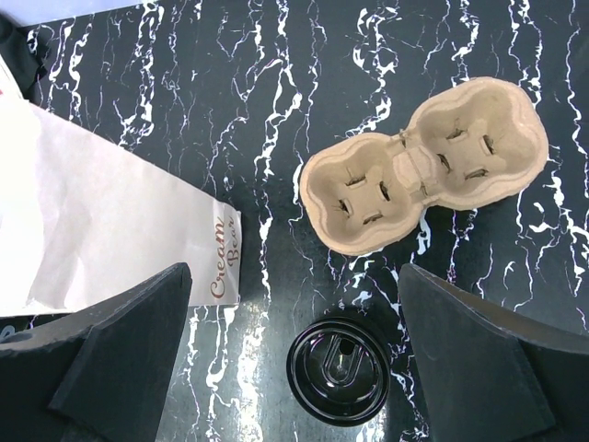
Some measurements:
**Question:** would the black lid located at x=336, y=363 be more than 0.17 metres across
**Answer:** no

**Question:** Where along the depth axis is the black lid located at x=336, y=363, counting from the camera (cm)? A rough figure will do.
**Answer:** The camera is 32 centimetres from the black lid located at x=336, y=363.

